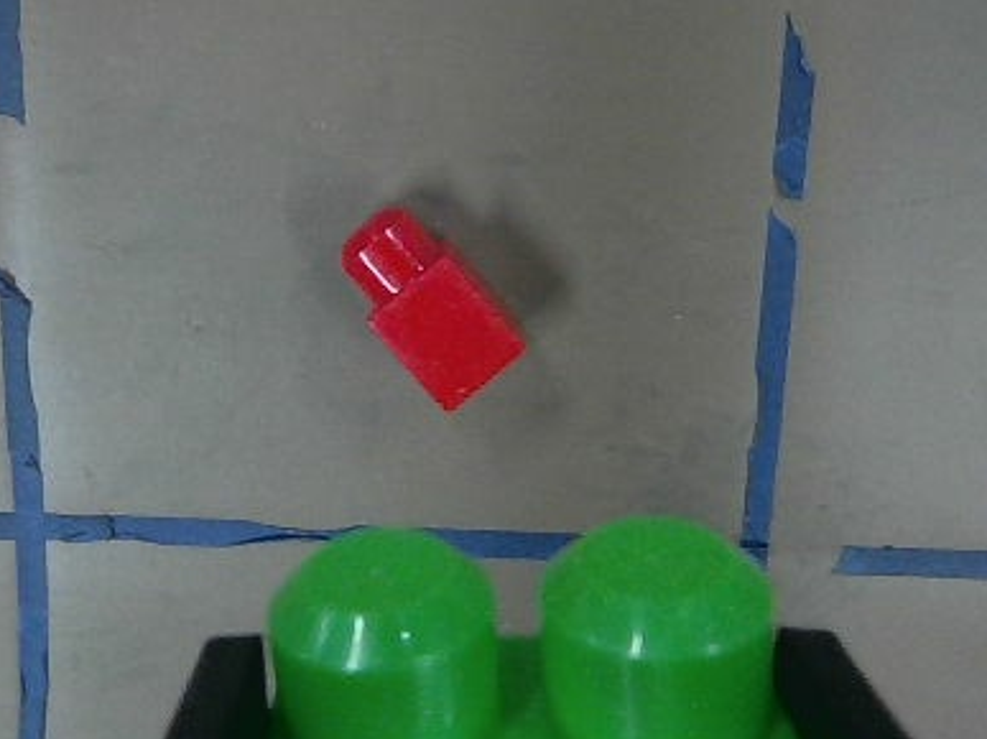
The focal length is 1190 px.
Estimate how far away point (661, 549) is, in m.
0.140
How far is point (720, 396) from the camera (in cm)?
37.9
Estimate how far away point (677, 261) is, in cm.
36.9
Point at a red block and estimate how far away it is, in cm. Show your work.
Location: (437, 317)
Endpoints: (359, 228), (490, 378)
Size in the image = √((490 - 359)² + (378 - 228)²) = 199 px
Physical size ≈ 5.8 cm
Distance = focal length · physical size / size in the image = 1190 · 5.8 / 199 = 34.7 cm
